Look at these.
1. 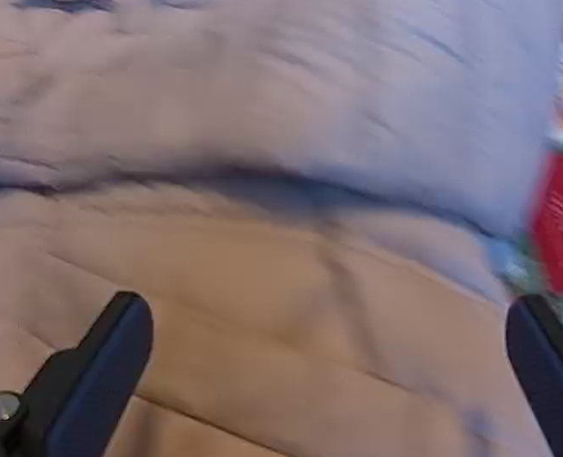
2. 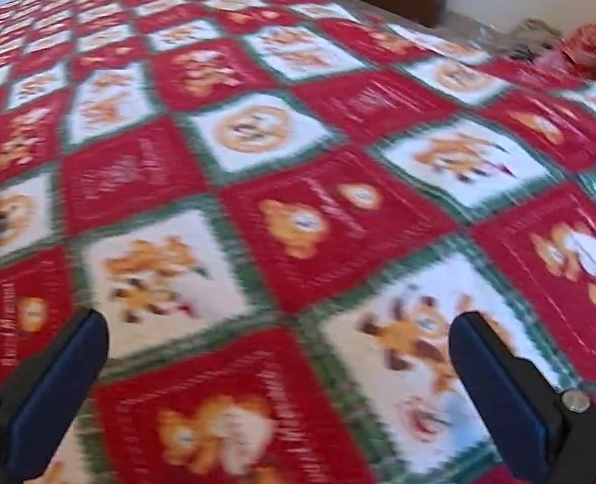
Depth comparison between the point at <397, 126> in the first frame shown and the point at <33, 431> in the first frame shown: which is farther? the point at <397, 126> in the first frame shown
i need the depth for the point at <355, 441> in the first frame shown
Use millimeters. 126 mm
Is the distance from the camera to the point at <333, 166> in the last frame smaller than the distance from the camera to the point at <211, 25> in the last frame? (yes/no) yes
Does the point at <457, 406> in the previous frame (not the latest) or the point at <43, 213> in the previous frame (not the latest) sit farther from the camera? the point at <43, 213> in the previous frame (not the latest)
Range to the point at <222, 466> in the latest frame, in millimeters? 138 mm
